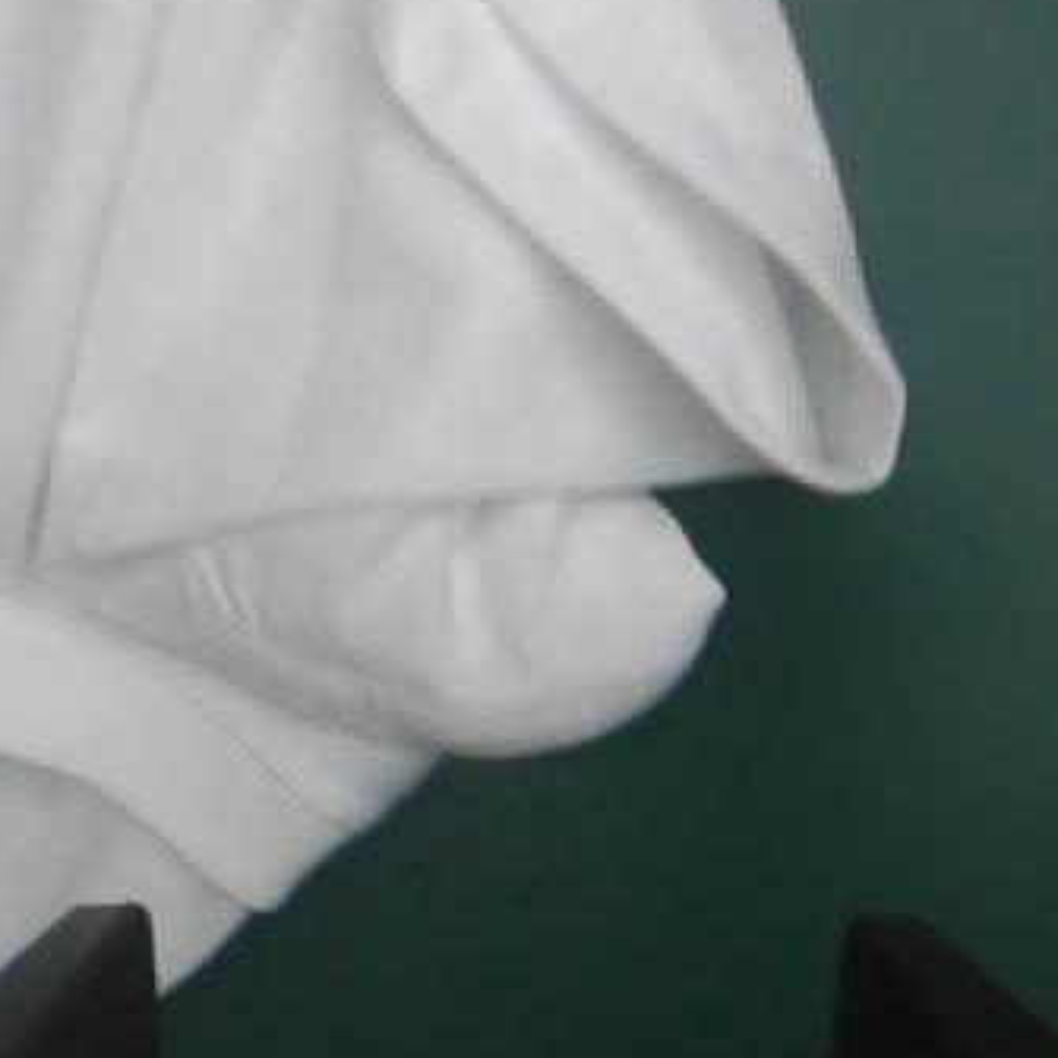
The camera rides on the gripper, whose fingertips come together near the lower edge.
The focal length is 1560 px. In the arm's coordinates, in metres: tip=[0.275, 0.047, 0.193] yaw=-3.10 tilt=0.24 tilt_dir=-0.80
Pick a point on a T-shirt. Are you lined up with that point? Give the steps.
T-shirt: at (513, 620)
Spot straight below the gripper: (607, 686)
Gap right in the picture ≈ -0.015 m
Gap up in the picture ≈ 0.010 m
Picture right, in the arm's axes = (cos(yaw), sin(yaw)) = (cos(-3.10), sin(-3.10)) = (-0.999, -0.042)
Picture up, in the arm's axes = (-sin(yaw), cos(yaw)) = (0.042, -0.999)
Move = gap right × picture right + gap up × picture up = -0.015 × (-0.999, -0.042) + 0.010 × (0.042, -0.999) = (0.015, -0.009) m
New position = tip + move = (0.275, 0.047) + (0.015, -0.009) = (0.290, 0.038) m
Distance to move = √(0.015² + (-0.009)²) = 0.017 m
Lined up (within 0.02 m)? 0.017 < 0.02, so yes
